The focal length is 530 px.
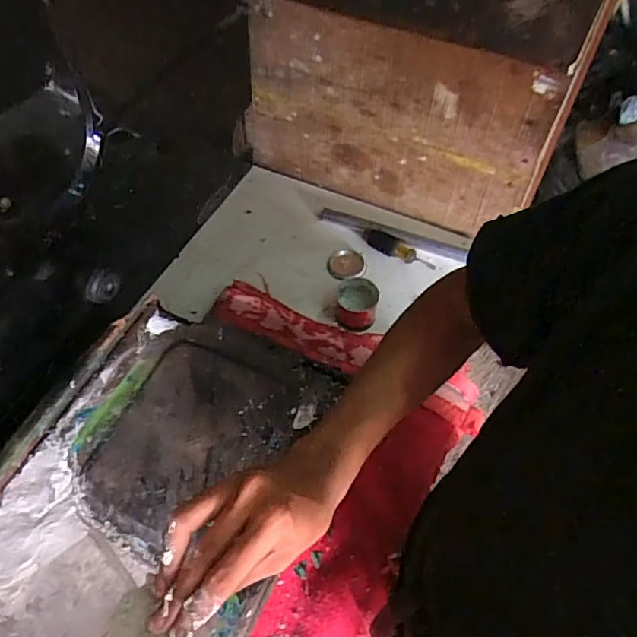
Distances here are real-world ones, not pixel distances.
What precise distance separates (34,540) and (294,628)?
0.331 metres

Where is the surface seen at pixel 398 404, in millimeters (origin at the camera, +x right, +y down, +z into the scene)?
(67, 72, 443)

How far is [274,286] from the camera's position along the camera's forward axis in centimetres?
94.5

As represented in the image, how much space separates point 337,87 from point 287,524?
0.796 m

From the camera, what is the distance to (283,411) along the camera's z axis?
0.743m

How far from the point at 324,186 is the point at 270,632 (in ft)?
2.607

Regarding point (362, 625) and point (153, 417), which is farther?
point (153, 417)

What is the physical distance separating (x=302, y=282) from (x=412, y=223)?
0.833 ft

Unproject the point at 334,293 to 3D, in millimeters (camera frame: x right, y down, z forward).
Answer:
(28, -44, 941)

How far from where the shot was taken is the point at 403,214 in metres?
1.044

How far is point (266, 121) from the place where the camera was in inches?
40.30

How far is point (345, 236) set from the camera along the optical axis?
1.014m

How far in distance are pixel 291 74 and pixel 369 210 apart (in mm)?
290

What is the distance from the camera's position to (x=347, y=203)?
3.498ft

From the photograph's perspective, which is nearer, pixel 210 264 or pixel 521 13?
pixel 521 13

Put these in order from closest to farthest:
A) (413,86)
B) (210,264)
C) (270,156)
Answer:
(413,86) → (210,264) → (270,156)

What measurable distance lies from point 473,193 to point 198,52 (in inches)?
20.67

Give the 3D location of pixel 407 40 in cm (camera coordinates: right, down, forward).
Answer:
(13.1, -41.1, 77.8)

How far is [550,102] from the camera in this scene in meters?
0.769

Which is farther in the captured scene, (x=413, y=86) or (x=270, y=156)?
(x=270, y=156)

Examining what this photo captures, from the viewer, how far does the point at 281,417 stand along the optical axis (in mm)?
738

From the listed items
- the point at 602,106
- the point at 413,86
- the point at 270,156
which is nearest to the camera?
the point at 413,86

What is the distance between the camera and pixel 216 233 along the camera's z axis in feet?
3.305
